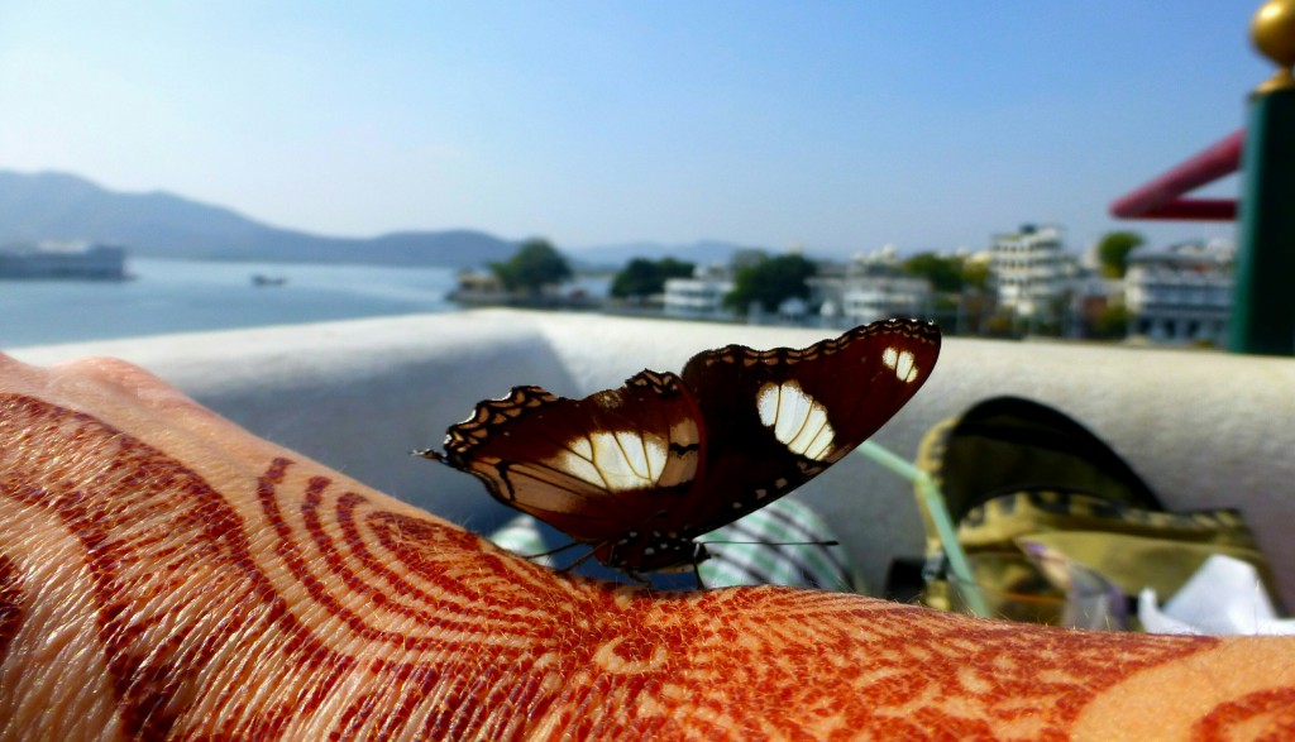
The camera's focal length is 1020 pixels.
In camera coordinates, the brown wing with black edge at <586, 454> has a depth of 11.1cm.
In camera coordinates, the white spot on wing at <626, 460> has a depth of 10.9cm.
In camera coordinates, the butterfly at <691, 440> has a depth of 10.3cm.
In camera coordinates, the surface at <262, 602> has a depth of 9.2cm.
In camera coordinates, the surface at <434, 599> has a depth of 9.5cm.
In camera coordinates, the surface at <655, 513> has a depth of 11.0cm.
